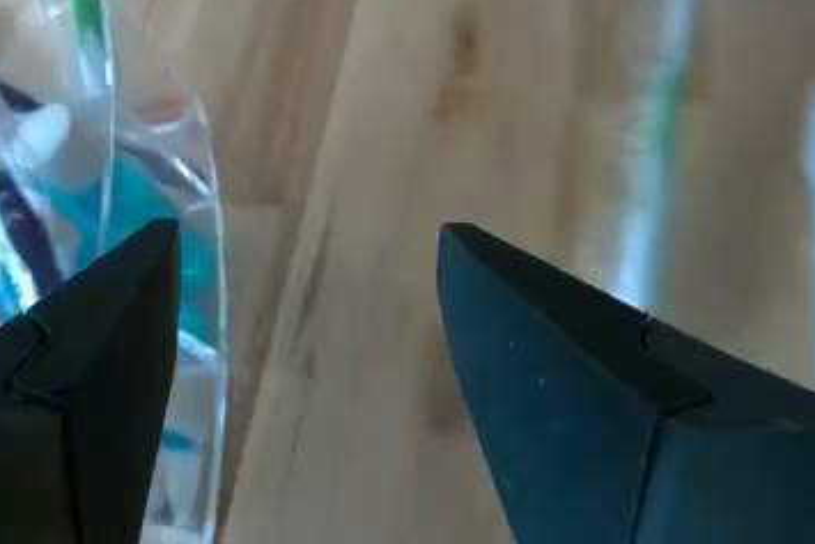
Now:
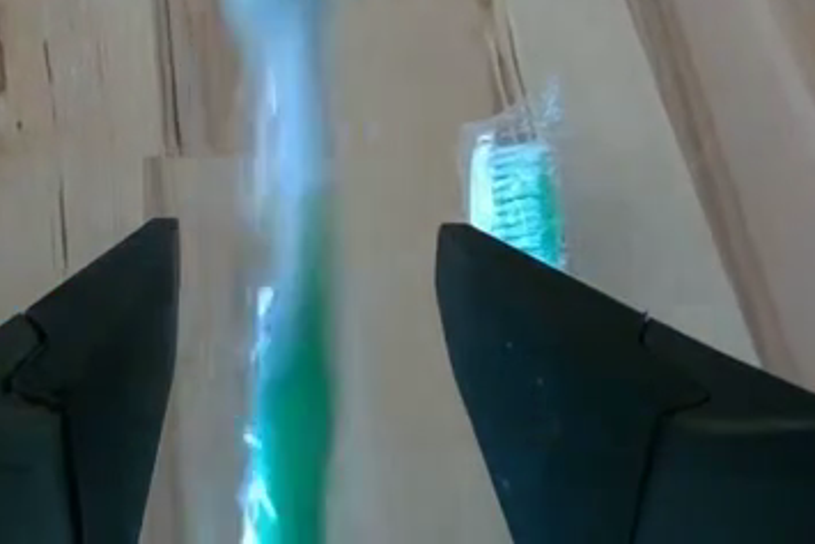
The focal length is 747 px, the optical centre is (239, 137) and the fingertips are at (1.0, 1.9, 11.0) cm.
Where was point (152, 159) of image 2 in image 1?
[568, 106]
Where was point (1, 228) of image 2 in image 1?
[470, 147]
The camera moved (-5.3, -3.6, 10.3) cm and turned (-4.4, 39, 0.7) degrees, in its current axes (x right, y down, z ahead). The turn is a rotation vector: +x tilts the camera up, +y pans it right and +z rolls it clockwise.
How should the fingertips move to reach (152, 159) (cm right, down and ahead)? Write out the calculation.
In image 1: (568, 106)
Lens distortion: small
With the camera's turn undone = (568, 106) rotated by (4.4, -39, -0.7) degrees = (35, 48)
Shift in x = 35 - 152 = -117 px
Pixels from centre = 35 - 239 = -204 px
Depth = (focal length × move right - pixels from centre × move ahead) / shift = (747 × (-5.3) - (-204) × 10.3) / (-117) = (-3959.1 - (-2101.2)) / (-117) = -1857.9 / (-117) = 15.9 cm
Right of the camera = (x - centre x) × depth / focal length = (152 - 239) × 15.9 / 747 = -1.9 cm
Down from the camera = (y - centre y) × depth / focal length = (159 - 137) × 15.9 / 747 = 0.5 cm
Offset = (right, down, depth) - fingertips = (-1.9, 0.5, 15.9) - (1.0, 1.9, 11.0) = (-2.9, -1.4, 4.9) cm
Between the fingers? no
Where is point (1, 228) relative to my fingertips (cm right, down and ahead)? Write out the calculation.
In image 1: (470, 147)
Lens distortion: small
With the camera's turn undone = (470, 147) rotated by (4.4, -39, -0.7) degrees = (-61, 87)
Shift in y = 87 - 228 = -141 px
Pixels from centre = 87 - 137 = -50 px
Depth = (focal length × move down - pixels from centre × move ahead) / shift = (747 × (-3.6) - (-50) × 10.3) / (-141) = (-2689.2 - (-515)) / (-141) = -2174.2 / (-141) = 15.4 cm
Right of the camera = (x - centre x) × depth / focal length = (1 - 239) × 15.4 / 747 = -4.9 cm
Down from the camera = (y - centre y) × depth / focal length = (228 - 137) × 15.4 / 747 = 1.9 cm
Offset = (right, down, depth) - fingertips = (-4.9, 1.9, 15.4) - (1.0, 1.9, 11.0) = (-5.9, 0.0, 4.4) cm
Between the fingers? no
